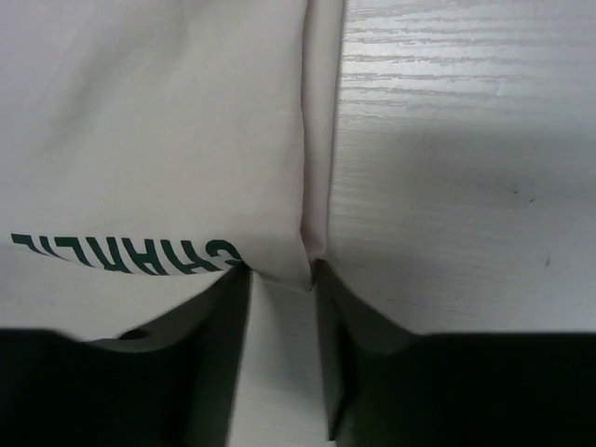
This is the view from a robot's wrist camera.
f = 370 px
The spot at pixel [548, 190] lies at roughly 12cm from the camera.
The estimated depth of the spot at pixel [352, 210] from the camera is 14cm.
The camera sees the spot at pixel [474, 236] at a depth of 13cm.
